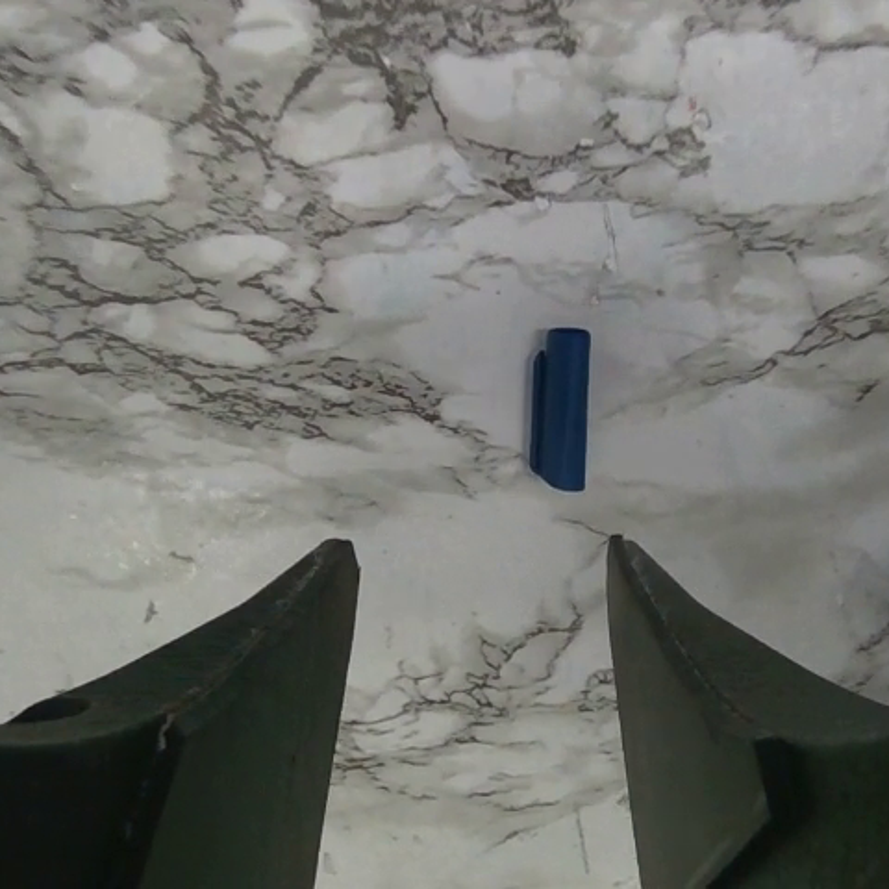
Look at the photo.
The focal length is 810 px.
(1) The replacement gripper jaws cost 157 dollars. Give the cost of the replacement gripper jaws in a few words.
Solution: 157 dollars
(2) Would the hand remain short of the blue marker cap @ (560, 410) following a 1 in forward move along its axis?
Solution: Yes.
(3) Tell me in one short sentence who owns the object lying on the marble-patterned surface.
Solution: I can't tell from the photo who owns it.
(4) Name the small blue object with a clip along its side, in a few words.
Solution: A pen or marker cap
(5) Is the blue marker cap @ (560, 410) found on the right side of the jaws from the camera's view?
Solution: Yes.
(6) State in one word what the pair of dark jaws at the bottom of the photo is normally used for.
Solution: Gripping
